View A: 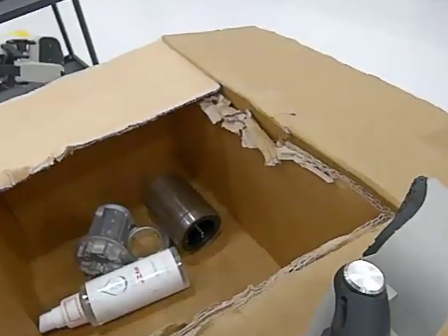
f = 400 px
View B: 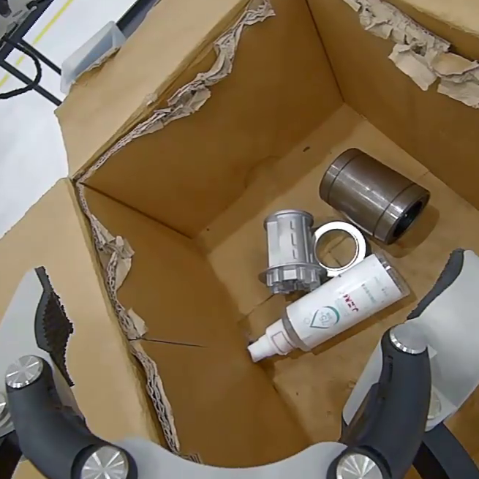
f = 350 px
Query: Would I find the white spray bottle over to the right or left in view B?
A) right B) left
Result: A
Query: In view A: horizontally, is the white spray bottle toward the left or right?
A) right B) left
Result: B
